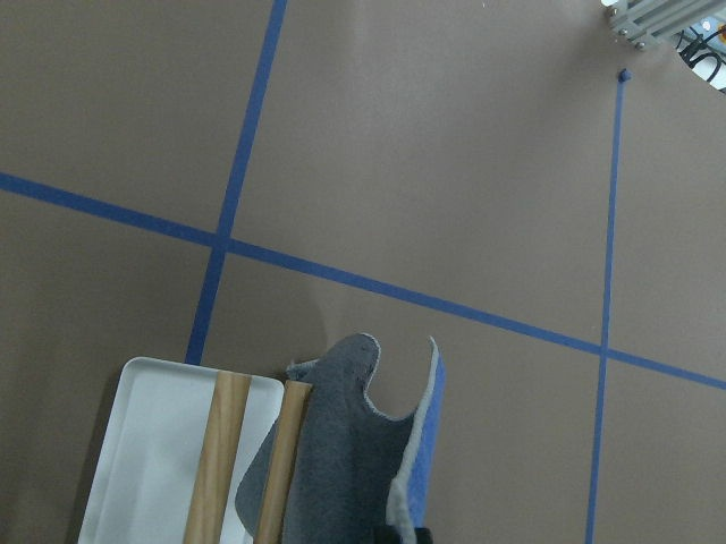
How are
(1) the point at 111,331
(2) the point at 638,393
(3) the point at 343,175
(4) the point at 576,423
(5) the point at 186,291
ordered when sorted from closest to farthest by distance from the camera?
(1) the point at 111,331 < (5) the point at 186,291 < (3) the point at 343,175 < (4) the point at 576,423 < (2) the point at 638,393

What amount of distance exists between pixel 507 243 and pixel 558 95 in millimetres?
183

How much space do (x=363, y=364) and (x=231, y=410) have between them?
5.9 centimetres

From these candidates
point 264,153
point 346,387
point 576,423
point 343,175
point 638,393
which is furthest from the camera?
point 638,393

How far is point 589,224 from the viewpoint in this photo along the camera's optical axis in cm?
55.4

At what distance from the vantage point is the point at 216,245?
1.195ft

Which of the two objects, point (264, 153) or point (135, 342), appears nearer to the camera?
point (135, 342)

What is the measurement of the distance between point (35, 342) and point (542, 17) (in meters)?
0.55

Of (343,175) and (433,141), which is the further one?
(433,141)

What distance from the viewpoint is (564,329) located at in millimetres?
518

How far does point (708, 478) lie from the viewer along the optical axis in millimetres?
604

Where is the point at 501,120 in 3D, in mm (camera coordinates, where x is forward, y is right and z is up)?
(510, 134, 149)

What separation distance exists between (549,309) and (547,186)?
0.409ft

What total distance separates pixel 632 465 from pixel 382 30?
19.39 inches

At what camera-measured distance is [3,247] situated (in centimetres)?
30.5

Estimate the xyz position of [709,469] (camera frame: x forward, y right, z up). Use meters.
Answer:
(0.607, 0.400, -0.226)

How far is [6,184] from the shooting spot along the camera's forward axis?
309 mm

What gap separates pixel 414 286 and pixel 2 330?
286 mm

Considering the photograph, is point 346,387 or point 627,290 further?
point 627,290

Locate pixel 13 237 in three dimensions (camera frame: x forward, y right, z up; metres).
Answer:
(0.308, -0.205, 0.022)

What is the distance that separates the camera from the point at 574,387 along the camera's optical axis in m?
0.52

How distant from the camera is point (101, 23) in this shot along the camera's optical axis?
0.34 m

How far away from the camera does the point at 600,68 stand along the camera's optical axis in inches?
23.41
